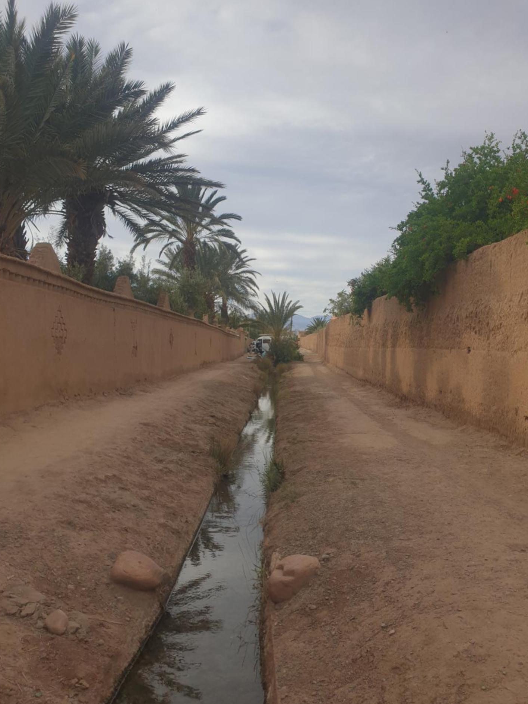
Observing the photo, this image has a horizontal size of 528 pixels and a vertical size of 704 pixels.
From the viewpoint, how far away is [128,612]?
4089mm

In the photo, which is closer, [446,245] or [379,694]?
[379,694]

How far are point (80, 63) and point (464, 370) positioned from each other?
9680mm

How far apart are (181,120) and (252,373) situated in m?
15.0

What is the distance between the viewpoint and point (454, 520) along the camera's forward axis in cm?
456

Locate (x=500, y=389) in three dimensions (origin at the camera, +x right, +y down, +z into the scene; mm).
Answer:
(2962, 472, 7456)

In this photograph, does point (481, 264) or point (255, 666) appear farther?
point (481, 264)

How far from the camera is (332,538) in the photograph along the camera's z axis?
489 centimetres

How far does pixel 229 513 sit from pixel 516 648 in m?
4.61

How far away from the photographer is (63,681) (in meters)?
3.17

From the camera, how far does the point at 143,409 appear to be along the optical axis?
1022 cm

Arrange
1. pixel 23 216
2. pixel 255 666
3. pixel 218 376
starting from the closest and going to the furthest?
pixel 255 666
pixel 23 216
pixel 218 376

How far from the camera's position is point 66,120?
10.6m

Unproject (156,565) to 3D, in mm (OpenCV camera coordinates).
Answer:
(-829, 1643, 4570)

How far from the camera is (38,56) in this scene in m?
9.66

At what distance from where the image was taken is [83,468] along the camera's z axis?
585cm

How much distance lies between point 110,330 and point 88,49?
5.97 m

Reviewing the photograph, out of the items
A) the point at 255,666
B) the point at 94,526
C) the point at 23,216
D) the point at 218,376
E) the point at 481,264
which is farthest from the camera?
the point at 218,376

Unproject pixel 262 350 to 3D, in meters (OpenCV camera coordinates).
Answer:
(-0.11, -0.07, 41.72)

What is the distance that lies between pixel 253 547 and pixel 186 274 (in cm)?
2294

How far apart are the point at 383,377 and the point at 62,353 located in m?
8.96

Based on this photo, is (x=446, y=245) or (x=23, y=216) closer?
(x=446, y=245)

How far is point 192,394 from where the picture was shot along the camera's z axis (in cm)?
1344
